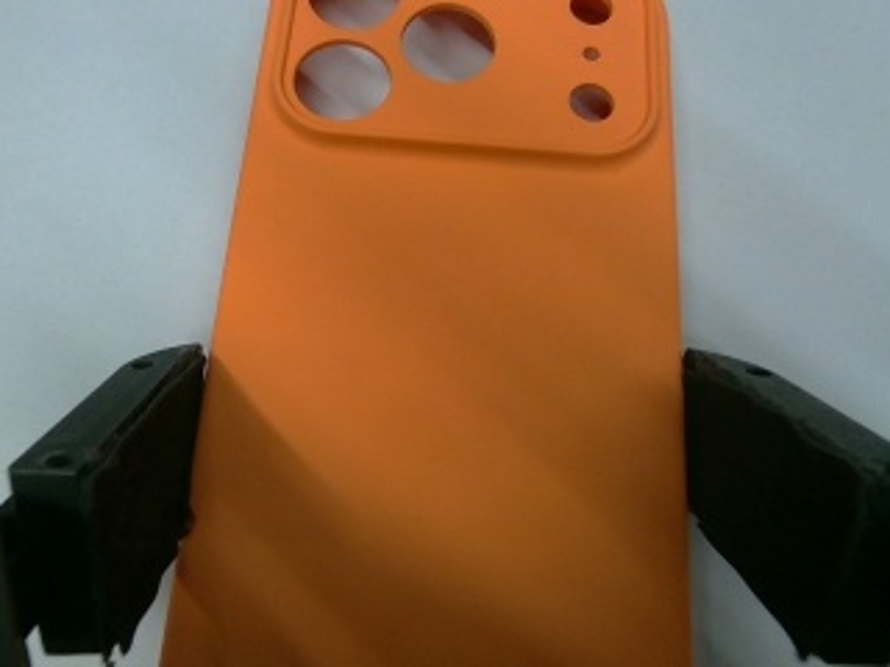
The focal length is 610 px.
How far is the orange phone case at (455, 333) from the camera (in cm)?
8.7
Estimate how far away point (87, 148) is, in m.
0.119
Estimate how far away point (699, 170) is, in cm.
11.6
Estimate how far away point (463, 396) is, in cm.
8.3
